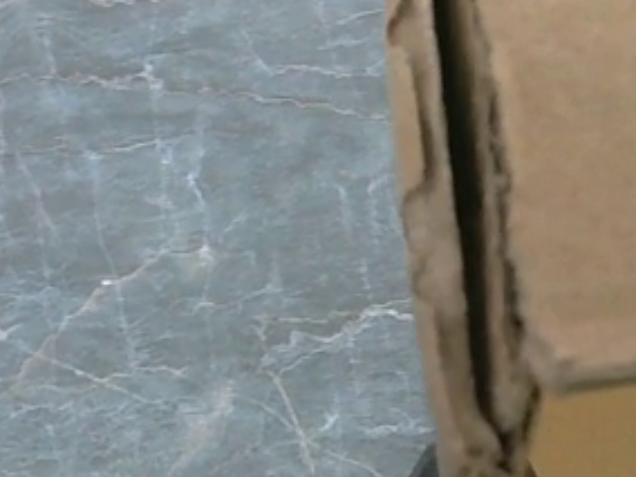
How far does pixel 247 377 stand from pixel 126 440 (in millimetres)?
35

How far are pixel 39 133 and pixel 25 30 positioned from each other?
34 mm

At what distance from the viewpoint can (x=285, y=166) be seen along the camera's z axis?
0.257 meters

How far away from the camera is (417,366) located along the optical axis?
23.1 cm

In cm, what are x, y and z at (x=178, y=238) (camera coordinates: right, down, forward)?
(-3.7, 0.1, 25.5)

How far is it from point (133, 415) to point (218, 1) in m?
0.124

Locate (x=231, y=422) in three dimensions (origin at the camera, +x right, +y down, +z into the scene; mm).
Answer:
(-22, 48, 234)

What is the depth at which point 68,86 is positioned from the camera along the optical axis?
0.909 feet

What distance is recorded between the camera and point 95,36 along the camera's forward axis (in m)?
0.282

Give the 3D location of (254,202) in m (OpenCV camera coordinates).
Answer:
(-0.017, -0.009, 0.255)

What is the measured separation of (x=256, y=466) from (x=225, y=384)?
0.078 feet

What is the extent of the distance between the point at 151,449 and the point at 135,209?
0.067m

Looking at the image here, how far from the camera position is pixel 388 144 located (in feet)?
0.836

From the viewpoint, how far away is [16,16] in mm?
288

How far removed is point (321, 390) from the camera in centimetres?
23.3

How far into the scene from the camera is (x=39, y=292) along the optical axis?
10.08 inches

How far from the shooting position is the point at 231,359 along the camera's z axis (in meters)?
0.240
